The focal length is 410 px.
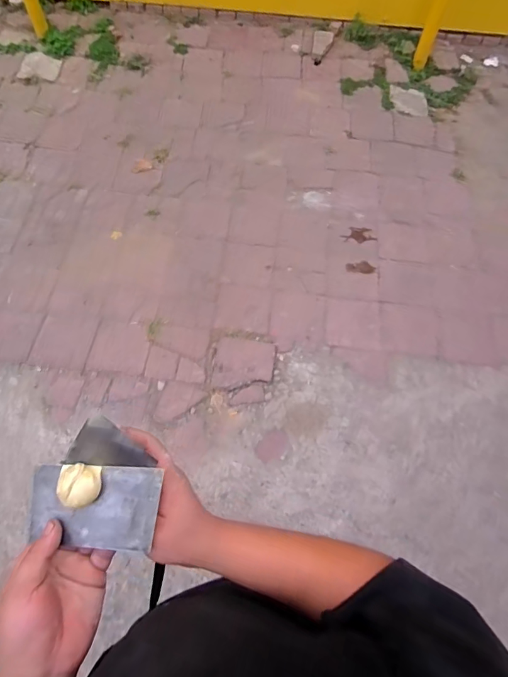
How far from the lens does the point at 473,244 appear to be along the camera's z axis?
2.04 metres

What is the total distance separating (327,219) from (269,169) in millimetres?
415

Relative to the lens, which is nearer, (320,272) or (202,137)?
(320,272)

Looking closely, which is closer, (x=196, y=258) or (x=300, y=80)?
(x=196, y=258)

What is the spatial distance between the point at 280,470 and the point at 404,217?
1412mm

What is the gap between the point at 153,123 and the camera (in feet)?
7.60

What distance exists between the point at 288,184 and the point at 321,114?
0.56m

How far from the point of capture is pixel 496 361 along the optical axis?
1.74 metres

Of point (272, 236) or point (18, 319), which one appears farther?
point (272, 236)

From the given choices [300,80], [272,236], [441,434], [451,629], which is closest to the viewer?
[451,629]

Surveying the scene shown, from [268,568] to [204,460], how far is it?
1.17m

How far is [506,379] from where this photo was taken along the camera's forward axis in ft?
5.58

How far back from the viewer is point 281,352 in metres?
1.76

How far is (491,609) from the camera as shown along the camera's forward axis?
137.7 cm

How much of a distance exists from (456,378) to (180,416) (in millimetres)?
1133

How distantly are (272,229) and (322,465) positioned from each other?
1.14 m

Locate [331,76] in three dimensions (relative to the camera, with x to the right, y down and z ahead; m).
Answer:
(0.467, -1.576, 2.491)

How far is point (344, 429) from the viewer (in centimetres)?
162.2

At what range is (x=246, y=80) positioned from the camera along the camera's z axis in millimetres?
2522

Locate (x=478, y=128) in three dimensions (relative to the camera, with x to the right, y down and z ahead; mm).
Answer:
(1296, -1216, 2394)

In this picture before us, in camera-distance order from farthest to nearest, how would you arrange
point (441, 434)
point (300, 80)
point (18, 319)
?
1. point (300, 80)
2. point (18, 319)
3. point (441, 434)

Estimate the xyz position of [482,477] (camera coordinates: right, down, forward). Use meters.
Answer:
(0.853, 0.520, 1.546)

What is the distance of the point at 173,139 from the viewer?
227.2cm
